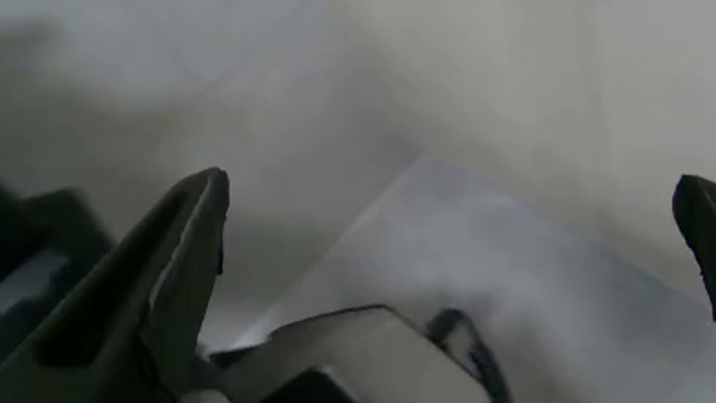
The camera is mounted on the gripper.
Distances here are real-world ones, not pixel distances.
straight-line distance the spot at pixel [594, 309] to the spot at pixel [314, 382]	40.1 cm
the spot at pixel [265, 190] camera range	92.9 cm
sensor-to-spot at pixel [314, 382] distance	66.2 cm
